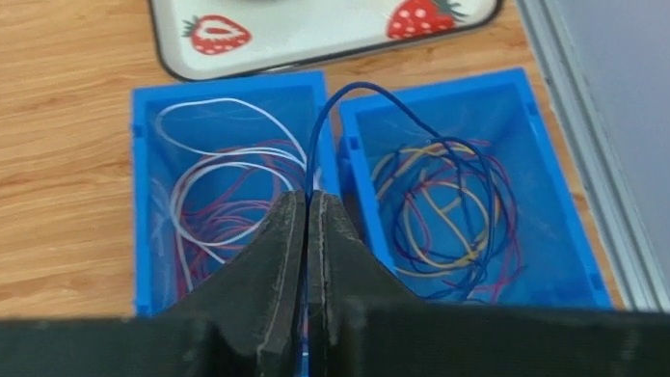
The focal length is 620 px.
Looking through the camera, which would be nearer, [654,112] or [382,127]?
[382,127]

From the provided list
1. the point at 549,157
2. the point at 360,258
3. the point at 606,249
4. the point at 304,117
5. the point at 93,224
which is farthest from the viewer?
the point at 606,249

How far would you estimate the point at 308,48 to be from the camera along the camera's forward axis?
2.008 ft

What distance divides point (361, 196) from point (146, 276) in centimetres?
16.3

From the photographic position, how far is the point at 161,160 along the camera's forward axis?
0.504m

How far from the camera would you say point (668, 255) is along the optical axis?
59.5cm

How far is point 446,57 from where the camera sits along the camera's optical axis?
0.623 meters

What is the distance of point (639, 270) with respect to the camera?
60.5 centimetres

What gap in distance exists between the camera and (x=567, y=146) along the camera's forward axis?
0.604 m

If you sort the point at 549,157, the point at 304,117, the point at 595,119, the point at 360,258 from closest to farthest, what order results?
1. the point at 360,258
2. the point at 549,157
3. the point at 304,117
4. the point at 595,119

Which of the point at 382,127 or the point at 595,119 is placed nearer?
the point at 382,127

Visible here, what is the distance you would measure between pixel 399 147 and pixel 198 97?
19.4 cm

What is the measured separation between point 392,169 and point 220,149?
0.159 m

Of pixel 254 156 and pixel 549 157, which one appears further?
pixel 254 156

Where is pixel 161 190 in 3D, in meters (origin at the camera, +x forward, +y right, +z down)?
(0.496, -0.140, 0.001)

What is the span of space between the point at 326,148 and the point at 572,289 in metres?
0.211

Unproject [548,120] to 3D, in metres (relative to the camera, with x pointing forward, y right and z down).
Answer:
(0.608, 0.205, -0.067)

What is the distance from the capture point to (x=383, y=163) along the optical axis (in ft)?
1.899

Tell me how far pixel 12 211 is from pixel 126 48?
19.0 cm

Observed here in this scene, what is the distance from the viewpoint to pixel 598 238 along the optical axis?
577 mm

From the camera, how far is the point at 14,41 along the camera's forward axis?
0.603 meters

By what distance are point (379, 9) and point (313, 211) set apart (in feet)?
1.761

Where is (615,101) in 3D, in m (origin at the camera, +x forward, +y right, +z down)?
(0.627, 0.279, -0.087)
